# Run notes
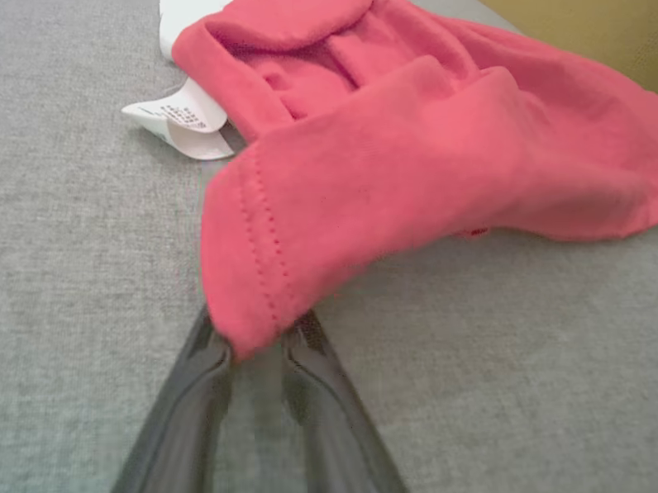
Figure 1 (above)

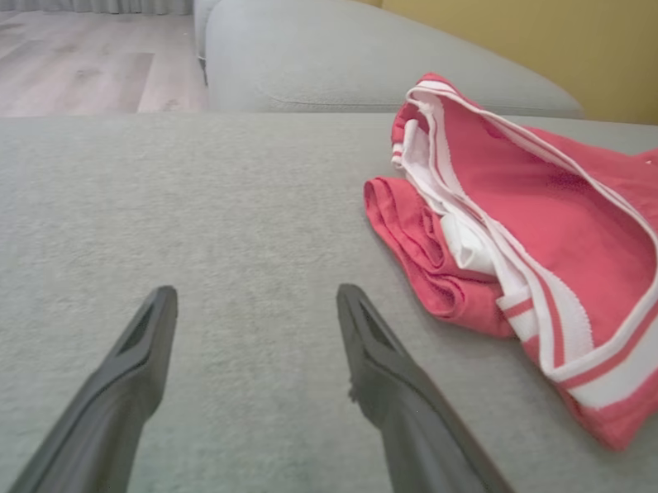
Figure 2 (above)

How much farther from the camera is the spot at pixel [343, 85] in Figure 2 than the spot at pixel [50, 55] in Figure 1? 424 mm
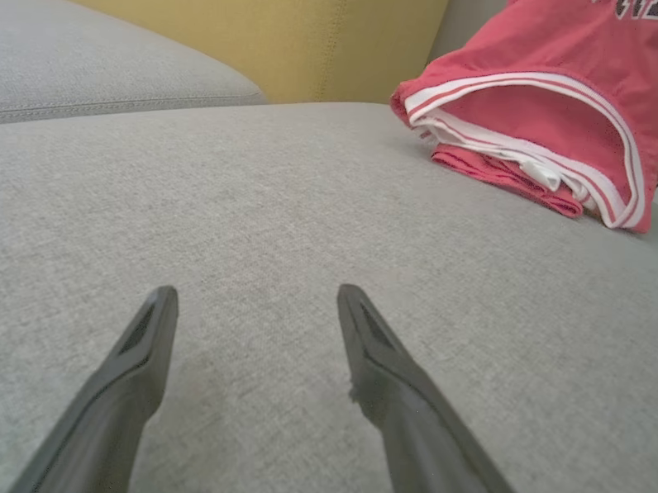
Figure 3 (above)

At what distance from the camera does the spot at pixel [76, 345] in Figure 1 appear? ~82 mm
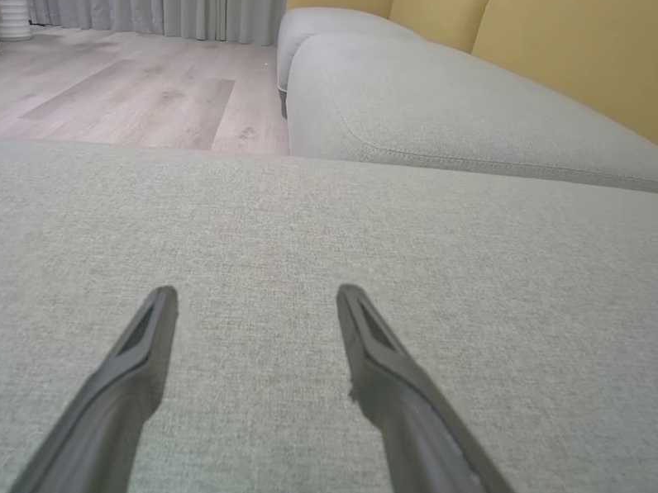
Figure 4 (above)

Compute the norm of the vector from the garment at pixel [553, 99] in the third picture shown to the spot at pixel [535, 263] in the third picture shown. ~154 mm
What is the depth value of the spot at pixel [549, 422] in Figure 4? ~163 mm
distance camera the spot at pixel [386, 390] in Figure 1 ~105 mm
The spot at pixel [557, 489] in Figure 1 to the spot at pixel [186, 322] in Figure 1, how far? ~100 mm
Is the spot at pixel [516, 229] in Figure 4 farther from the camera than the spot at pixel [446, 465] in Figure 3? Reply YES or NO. YES
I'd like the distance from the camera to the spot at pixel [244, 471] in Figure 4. ~124 mm
